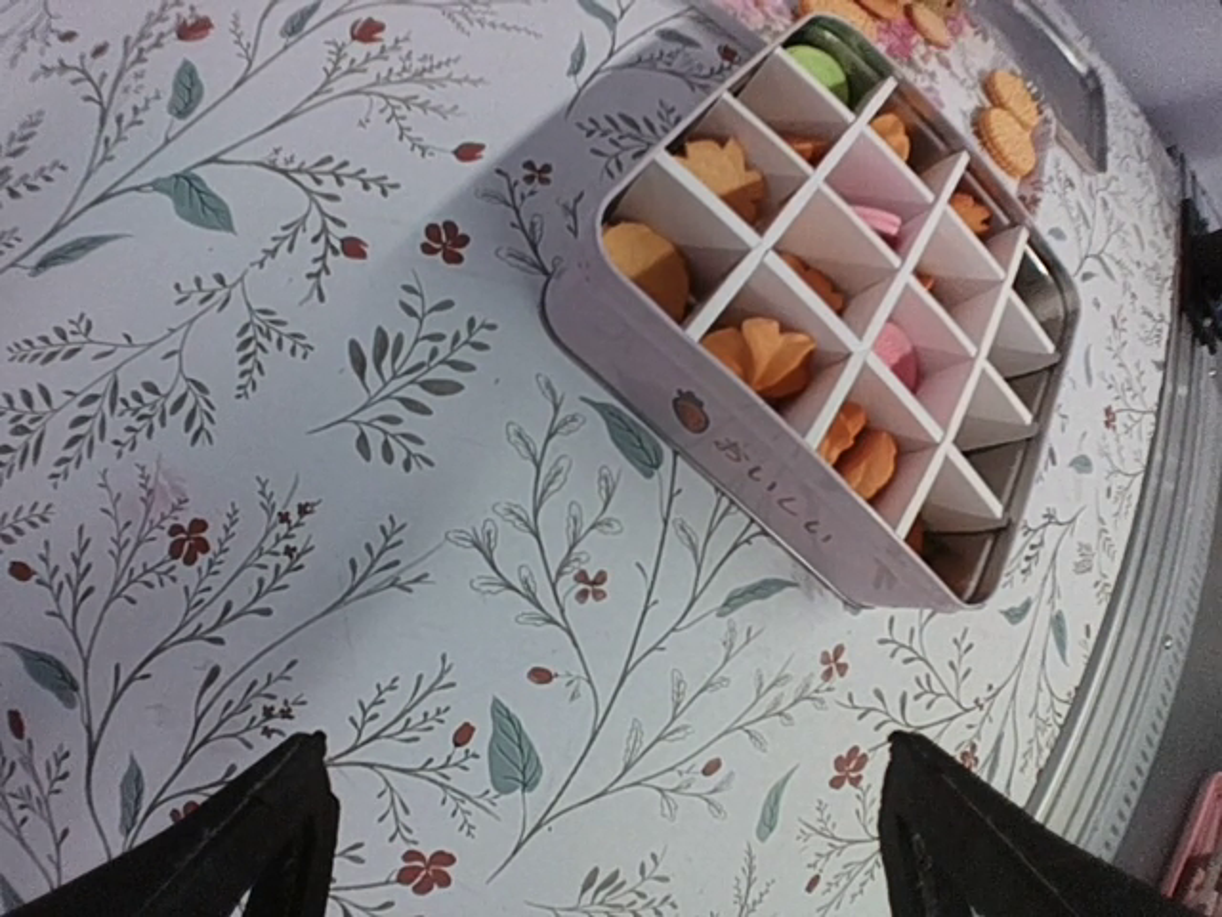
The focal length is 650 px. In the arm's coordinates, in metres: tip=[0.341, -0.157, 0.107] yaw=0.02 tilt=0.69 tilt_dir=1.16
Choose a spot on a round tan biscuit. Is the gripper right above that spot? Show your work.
Round tan biscuit: at (1003, 134)
Going straight down, the gripper lands at: (497, 673)
Gap right in the picture ≈ 0.290 m
Gap up in the picture ≈ 0.278 m
Picture right, in the arm's axes = (cos(yaw), sin(yaw)) = (cos(0.02), sin(0.02)) = (1.000, 0.020)
Picture up, in the arm's axes = (-sin(yaw), cos(yaw)) = (-0.020, 1.000)
Move = gap right × picture right + gap up × picture up = 0.290 × (1.000, 0.020) + 0.278 × (-0.020, 1.000) = (0.284, 0.284) m
Goal = tip + move = (0.341, -0.157) + (0.284, 0.284) = (0.625, 0.127) m
Length of the move = √(0.284² + 0.284²) = 0.402 m
Lined up (within 0.02 m)? 0.402 ≥ 0.02, so no
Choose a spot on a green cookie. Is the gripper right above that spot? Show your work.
Green cookie: at (816, 62)
Going straight down, the gripper lands at: (497, 673)
Gap right in the picture ≈ 0.120 m
Gap up in the picture ≈ 0.239 m
Picture right, in the arm's axes = (cos(yaw), sin(yaw)) = (cos(0.02), sin(0.02)) = (1.000, 0.020)
Picture up, in the arm's axes = (-sin(yaw), cos(yaw)) = (-0.020, 1.000)
Move = gap right × picture right + gap up × picture up = 0.120 × (1.000, 0.020) + 0.239 × (-0.020, 1.000) = (0.115, 0.241) m
Goal = tip + move = (0.341, -0.157) + (0.115, 0.241) = (0.456, 0.084) m
Length of the move = √(0.115² + 0.241²) = 0.267 m
Lined up (within 0.02 m)? 0.267 ≥ 0.02, so no
